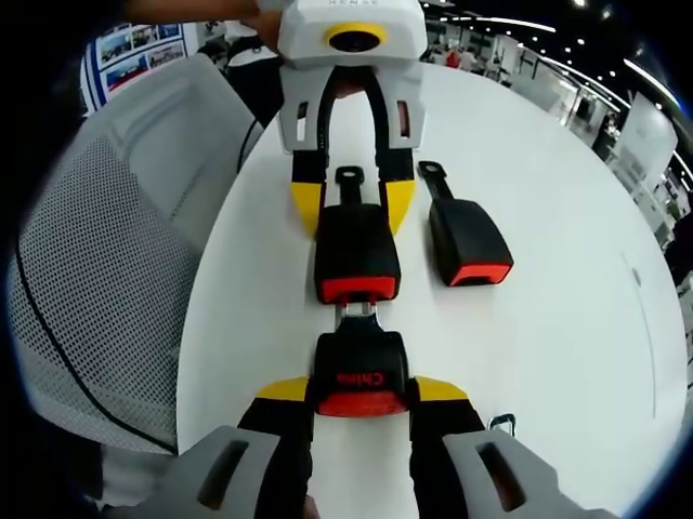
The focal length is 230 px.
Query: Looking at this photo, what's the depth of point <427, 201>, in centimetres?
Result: 20.9 cm
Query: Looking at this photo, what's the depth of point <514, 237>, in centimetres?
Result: 18.8 cm
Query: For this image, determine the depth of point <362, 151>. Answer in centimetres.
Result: 25.7 cm
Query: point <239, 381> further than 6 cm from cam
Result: yes
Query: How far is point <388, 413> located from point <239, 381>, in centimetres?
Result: 9.7 cm
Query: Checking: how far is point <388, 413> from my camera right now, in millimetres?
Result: 99 mm
